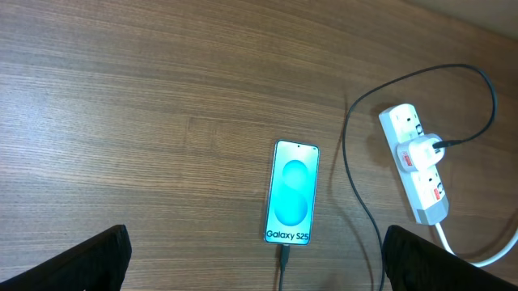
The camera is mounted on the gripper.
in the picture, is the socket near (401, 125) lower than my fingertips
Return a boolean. False.
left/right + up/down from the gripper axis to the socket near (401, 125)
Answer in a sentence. The gripper should go 9.2 in to the right and 3.4 in down.
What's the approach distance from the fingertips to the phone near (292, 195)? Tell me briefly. Estimated 9.4 in.
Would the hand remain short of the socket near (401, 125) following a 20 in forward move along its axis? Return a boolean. false
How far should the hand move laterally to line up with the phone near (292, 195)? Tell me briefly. 1.9 in to the right or so.
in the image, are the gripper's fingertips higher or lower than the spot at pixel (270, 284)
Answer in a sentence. In the image, the gripper's fingertips appear higher than the spot at pixel (270, 284).
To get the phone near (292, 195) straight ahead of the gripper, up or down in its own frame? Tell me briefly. The gripper should go down.
